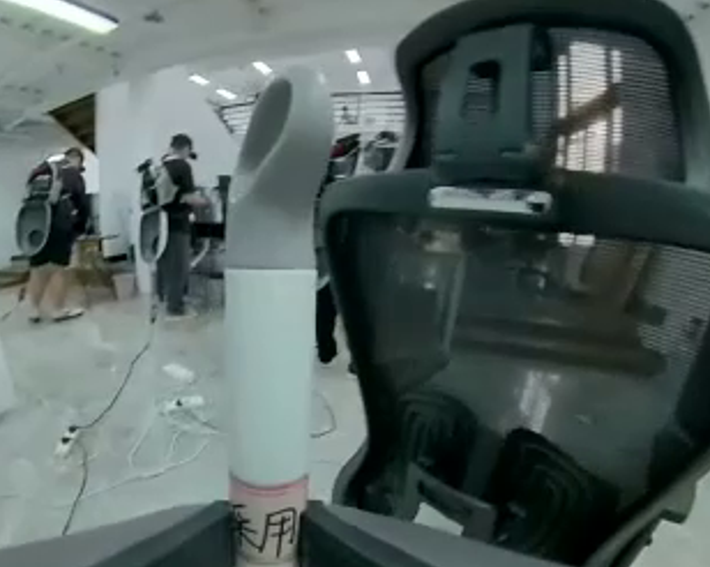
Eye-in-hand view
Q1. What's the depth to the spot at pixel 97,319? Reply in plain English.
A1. In camera coordinates, the spot at pixel 97,319 has a depth of 2.77 m.

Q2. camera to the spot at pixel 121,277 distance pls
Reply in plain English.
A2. The photo places the spot at pixel 121,277 at a depth of 3.64 m.

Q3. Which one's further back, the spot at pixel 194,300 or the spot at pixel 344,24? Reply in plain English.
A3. When the spot at pixel 194,300 and the spot at pixel 344,24 are compared by camera distance, the farther is the spot at pixel 194,300.

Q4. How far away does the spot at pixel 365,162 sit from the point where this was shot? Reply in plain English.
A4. In this image, the depth of the spot at pixel 365,162 is roughly 1.76 m.

